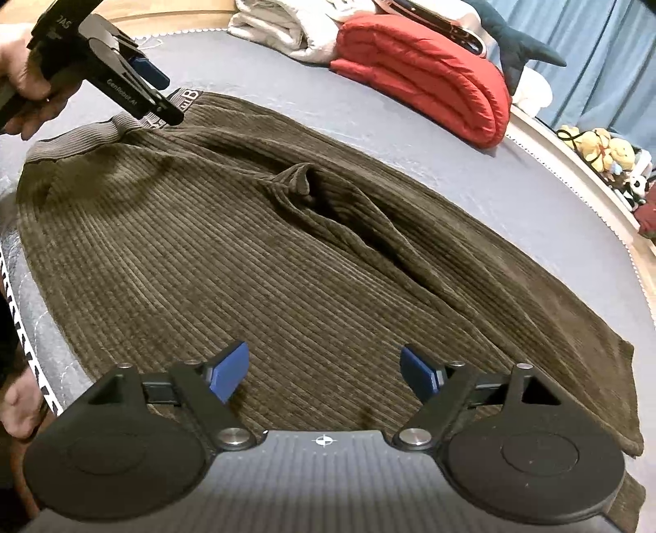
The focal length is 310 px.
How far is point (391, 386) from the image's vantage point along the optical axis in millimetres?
217

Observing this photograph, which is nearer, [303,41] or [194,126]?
[194,126]

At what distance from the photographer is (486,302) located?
298 mm

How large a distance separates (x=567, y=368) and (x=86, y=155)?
62.6cm

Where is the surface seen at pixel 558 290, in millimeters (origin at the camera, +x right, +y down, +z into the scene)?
(368, 23, 383)

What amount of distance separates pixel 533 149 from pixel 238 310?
1379mm

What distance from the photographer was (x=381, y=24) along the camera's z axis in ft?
2.155

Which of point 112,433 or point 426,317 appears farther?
point 426,317

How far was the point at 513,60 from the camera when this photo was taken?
0.653m

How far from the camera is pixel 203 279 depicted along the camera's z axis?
0.748ft

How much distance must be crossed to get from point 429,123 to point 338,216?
2.173 ft

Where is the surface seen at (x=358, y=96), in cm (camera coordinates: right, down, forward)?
(8.8, -47.4, 71.4)

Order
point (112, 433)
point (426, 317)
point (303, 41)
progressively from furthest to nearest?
point (303, 41) > point (426, 317) > point (112, 433)

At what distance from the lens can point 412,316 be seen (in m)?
0.261

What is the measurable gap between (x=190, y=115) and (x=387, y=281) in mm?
368

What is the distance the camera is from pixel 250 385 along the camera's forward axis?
0.189 m

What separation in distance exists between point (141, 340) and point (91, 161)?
9.66 inches

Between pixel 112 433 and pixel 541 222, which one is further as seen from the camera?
pixel 541 222

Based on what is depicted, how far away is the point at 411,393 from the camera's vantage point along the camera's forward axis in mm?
217

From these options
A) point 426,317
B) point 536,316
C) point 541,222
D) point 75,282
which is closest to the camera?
point 75,282

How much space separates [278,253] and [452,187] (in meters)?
0.383

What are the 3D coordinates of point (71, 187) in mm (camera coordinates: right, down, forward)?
(-267, -92, 229)

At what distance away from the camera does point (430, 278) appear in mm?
278
